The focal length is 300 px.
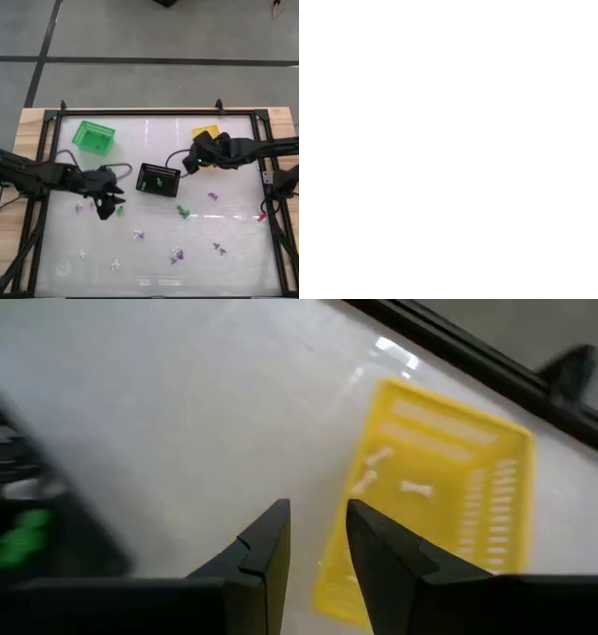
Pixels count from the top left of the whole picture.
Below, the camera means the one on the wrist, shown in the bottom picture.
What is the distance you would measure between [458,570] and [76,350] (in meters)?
0.308

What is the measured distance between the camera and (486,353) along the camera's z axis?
0.278 m

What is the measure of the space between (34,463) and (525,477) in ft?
1.089

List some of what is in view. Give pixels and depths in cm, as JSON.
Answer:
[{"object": "yellow basket", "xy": [449, 486], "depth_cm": 24.0}]

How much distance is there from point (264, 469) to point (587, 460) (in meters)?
0.286

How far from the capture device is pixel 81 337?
254mm

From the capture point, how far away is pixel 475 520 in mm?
218

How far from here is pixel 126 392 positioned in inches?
9.54

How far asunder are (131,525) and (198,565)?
0.055 meters

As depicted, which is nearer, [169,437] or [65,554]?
[65,554]

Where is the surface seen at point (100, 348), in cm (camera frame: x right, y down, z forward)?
(-16.5, -9.8, 25.2)

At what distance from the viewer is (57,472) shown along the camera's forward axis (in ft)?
0.701

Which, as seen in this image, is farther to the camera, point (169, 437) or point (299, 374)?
point (299, 374)

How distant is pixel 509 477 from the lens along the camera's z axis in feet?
0.671

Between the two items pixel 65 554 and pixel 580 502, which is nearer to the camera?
pixel 65 554

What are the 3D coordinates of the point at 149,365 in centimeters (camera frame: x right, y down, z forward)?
(-12.3, -8.3, 25.2)

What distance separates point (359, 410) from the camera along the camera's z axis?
0.856ft

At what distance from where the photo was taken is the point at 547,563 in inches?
9.22
